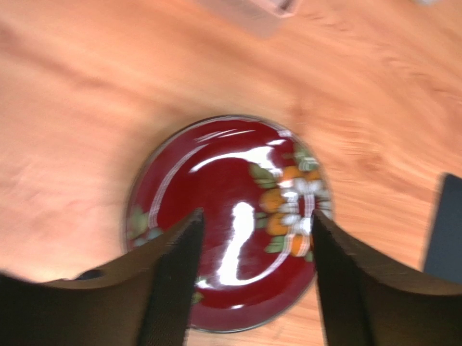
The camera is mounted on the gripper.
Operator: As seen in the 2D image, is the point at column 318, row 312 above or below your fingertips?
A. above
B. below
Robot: B
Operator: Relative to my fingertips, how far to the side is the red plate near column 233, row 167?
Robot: Left: 1.9 cm
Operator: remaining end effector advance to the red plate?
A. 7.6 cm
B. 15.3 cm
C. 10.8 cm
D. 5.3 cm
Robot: A
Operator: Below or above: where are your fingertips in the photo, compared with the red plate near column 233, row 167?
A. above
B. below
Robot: B
